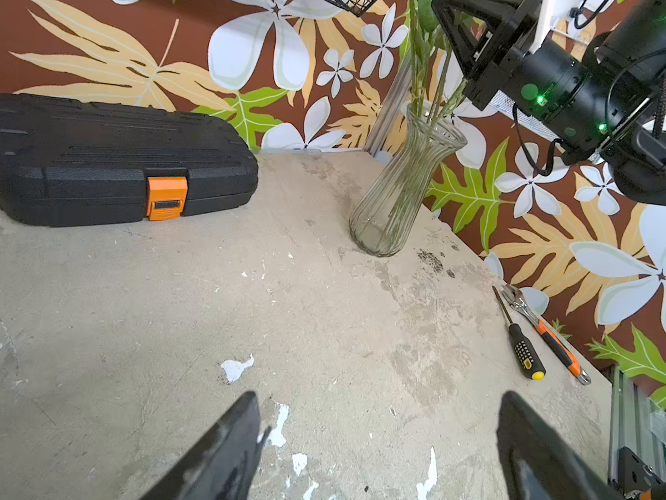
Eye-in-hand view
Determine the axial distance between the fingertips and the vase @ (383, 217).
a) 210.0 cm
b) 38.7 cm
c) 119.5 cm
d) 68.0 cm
b)
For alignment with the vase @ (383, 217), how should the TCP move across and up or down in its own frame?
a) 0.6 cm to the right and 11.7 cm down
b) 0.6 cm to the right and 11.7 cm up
a)
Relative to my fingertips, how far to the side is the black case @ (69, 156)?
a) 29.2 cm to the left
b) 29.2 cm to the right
a)
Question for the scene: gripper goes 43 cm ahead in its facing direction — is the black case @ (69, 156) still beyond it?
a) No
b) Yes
a)
